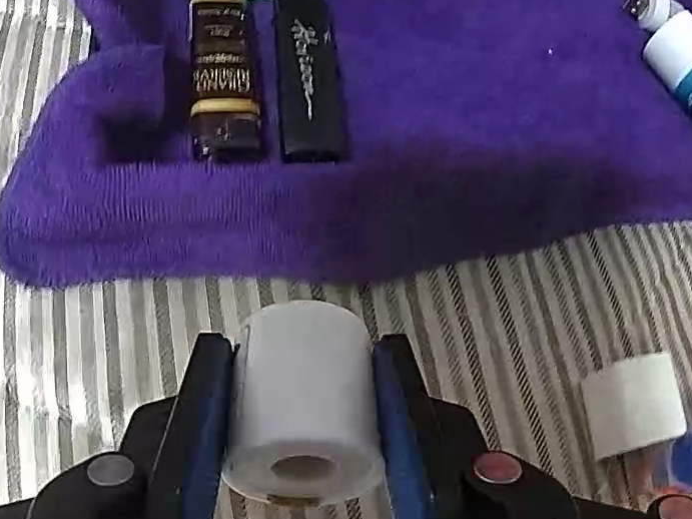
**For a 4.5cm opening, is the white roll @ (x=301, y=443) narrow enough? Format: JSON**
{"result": true}

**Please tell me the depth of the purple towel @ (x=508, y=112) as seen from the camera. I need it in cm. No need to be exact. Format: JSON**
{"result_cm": 24}

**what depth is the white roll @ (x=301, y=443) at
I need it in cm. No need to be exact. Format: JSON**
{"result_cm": 10}

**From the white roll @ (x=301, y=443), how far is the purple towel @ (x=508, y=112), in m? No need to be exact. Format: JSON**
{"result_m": 0.18}

